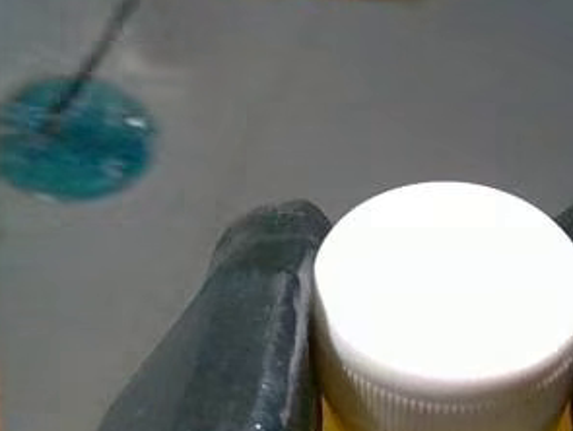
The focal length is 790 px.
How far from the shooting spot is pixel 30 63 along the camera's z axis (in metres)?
0.342

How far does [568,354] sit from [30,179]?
0.335 metres

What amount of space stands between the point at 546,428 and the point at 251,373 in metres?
0.029

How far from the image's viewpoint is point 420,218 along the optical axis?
0.275ft

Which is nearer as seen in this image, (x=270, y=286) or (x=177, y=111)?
(x=270, y=286)

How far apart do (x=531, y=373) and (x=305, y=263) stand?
0.024 meters

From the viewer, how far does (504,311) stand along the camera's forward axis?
7.1cm

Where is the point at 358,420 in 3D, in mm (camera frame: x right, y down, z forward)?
(7, 19, 74)

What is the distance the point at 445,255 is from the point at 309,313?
15 mm

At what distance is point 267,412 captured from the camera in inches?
2.41

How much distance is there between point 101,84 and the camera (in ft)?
1.156

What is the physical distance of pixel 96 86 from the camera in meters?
0.352

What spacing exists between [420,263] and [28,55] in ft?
0.980

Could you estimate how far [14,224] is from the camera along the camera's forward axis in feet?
1.262

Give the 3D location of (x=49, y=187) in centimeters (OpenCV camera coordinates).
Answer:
(-10.9, -1.3, 37.6)

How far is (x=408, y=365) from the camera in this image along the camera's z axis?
0.070 metres

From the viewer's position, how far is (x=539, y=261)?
0.076 meters

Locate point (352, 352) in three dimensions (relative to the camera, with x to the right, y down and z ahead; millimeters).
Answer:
(6, 13, 72)

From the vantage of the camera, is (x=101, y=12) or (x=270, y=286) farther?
(x=101, y=12)

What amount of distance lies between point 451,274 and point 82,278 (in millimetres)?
354

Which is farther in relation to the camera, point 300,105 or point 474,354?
point 300,105
